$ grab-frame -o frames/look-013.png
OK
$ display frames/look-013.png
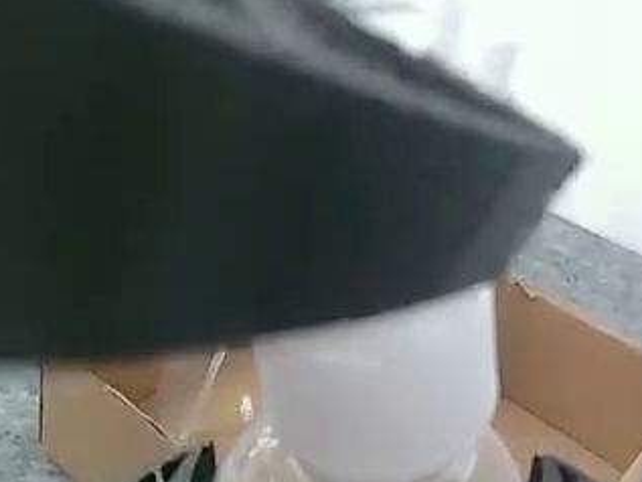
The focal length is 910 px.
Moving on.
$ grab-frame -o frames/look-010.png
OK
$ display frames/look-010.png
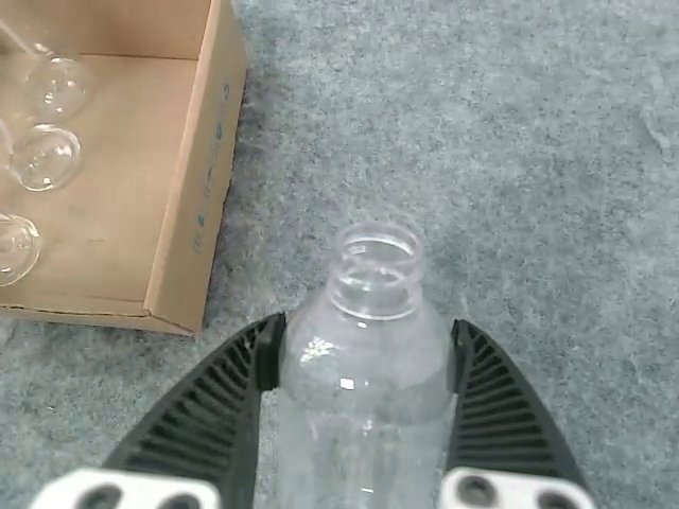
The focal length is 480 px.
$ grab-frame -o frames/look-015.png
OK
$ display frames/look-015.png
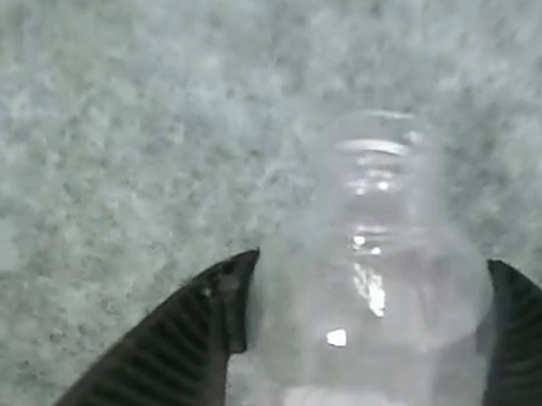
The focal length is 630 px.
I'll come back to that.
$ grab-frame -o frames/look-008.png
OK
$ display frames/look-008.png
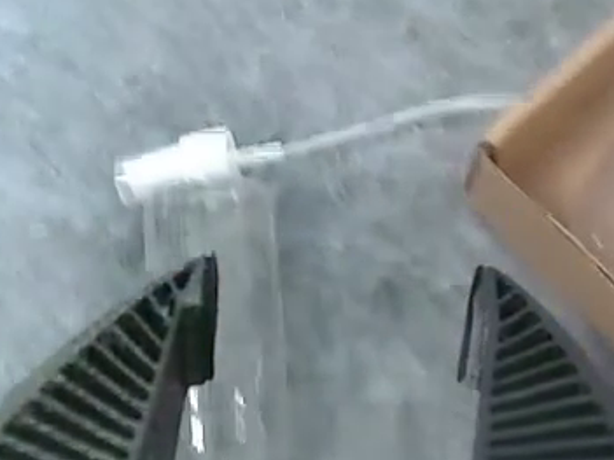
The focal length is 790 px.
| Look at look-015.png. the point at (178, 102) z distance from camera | 0.118 m |
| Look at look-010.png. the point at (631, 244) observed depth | 0.239 m |
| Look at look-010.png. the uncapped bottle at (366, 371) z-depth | 0.120 m |
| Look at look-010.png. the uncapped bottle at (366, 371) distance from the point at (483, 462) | 0.042 m |
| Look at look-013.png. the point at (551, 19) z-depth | 0.459 m |
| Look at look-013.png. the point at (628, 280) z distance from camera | 0.450 m |
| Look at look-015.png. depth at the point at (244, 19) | 0.110 m |
